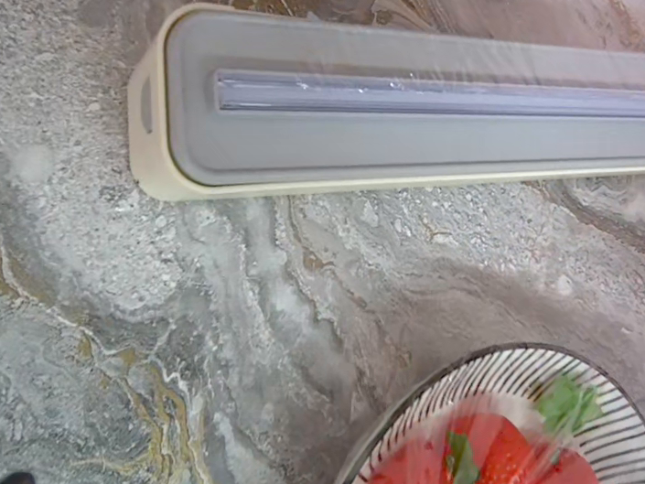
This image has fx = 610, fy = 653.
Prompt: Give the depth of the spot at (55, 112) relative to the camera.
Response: Roughly 21.5 centimetres

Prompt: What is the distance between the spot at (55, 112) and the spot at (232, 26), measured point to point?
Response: Roughly 7.6 centimetres

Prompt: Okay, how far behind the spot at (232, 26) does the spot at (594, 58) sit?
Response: Roughly 7.2 centimetres

